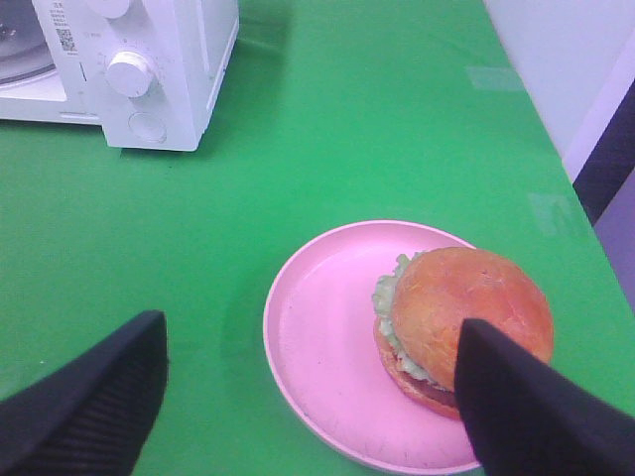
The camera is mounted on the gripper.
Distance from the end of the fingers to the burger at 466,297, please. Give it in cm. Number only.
19.3

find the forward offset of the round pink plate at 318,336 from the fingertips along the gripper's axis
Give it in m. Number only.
0.229

